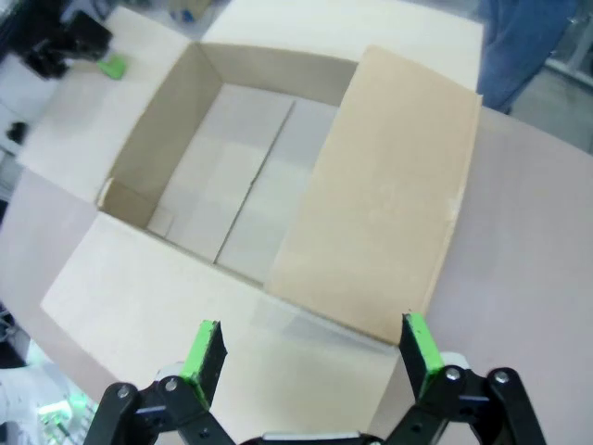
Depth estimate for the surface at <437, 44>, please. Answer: 30.2 cm.
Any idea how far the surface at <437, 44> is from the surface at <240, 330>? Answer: 34.9 cm.
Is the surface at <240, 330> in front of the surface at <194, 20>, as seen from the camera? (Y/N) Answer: Y.
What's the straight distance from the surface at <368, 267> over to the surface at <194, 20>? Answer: 218.1 cm.
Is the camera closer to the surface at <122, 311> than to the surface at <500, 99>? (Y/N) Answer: Y.
